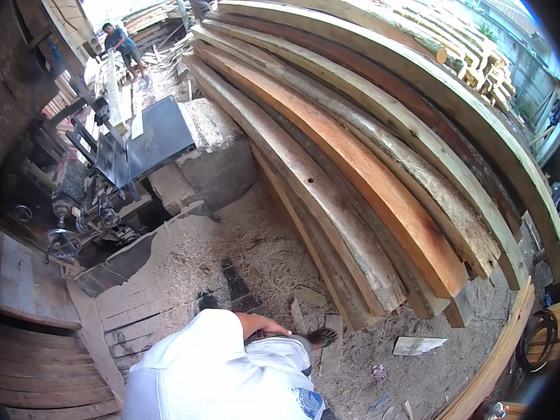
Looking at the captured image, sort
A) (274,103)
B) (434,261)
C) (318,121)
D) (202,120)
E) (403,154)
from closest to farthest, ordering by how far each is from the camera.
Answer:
(434,261), (403,154), (318,121), (274,103), (202,120)

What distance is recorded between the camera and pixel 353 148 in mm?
756

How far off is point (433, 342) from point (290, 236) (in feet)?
4.550

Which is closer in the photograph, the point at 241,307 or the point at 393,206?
the point at 393,206

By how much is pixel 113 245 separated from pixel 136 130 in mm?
1137

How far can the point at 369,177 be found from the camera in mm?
699

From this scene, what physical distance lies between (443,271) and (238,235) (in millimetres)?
1366

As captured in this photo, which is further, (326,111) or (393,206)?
(326,111)

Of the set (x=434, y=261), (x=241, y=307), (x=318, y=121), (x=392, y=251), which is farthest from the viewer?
(x=241, y=307)

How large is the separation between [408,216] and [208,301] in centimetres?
135.6

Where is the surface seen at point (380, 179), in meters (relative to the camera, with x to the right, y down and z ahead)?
(0.352, -0.105, 0.691)

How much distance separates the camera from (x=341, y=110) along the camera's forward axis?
2.555ft

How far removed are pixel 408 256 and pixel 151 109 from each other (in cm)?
166.2

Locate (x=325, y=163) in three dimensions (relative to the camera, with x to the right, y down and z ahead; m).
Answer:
(0.196, -0.195, 0.888)

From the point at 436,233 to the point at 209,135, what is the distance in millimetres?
1184

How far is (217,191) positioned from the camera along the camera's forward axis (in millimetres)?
1416

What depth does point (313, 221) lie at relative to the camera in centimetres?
91.2

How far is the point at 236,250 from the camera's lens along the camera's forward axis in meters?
1.547

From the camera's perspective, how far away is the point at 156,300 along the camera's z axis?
4.474ft

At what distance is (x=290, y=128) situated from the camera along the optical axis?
1.013 metres

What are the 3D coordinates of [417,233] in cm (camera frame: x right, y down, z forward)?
(45.1, 7.4, 59.5)

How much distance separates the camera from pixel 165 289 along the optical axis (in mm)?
1396

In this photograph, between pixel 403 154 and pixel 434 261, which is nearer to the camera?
pixel 434 261
